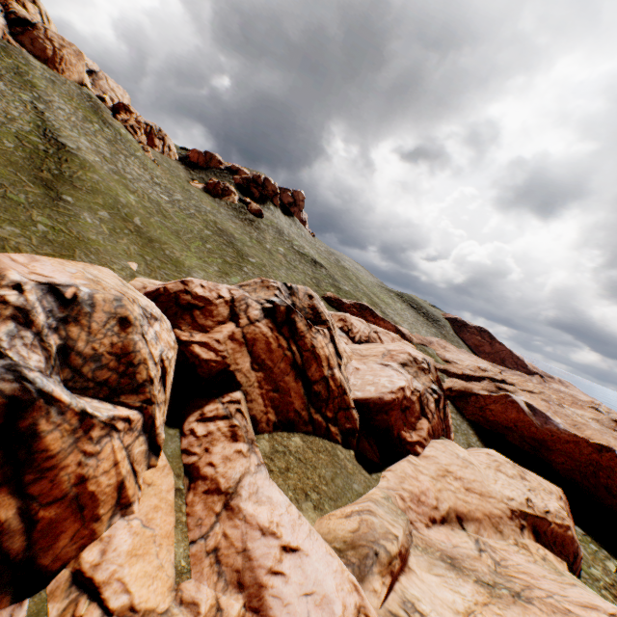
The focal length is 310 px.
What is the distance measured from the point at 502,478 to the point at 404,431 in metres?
9.42

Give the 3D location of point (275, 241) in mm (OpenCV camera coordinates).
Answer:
(-6216, -12522, 57656)

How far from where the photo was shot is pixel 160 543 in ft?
36.2

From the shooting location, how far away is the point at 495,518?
21.0 meters

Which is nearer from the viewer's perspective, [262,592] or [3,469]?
[3,469]

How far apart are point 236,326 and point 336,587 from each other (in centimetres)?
1350

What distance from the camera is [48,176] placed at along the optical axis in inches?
1060

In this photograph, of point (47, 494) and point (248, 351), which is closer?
point (47, 494)

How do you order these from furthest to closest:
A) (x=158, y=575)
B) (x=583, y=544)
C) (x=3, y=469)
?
1. (x=583, y=544)
2. (x=158, y=575)
3. (x=3, y=469)

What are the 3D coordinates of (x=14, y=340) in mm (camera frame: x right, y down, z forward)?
(-8378, 922, 8805)

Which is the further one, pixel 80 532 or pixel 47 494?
pixel 80 532

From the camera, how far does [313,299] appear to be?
26.5 meters

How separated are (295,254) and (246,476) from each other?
4819 cm

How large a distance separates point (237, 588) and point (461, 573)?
12074 mm

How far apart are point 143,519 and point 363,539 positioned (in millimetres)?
9166

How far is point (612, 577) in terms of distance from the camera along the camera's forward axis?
85.3 ft

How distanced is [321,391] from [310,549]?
1023 cm

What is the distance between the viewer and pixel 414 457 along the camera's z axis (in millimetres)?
23516

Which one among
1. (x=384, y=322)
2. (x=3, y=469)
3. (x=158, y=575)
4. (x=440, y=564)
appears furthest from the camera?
(x=384, y=322)

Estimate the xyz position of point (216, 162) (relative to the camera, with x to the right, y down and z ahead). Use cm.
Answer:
(-2059, -3267, 6900)

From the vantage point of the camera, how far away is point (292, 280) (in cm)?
4725

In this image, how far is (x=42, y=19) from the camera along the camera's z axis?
6066 centimetres

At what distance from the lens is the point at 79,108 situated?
4278 centimetres
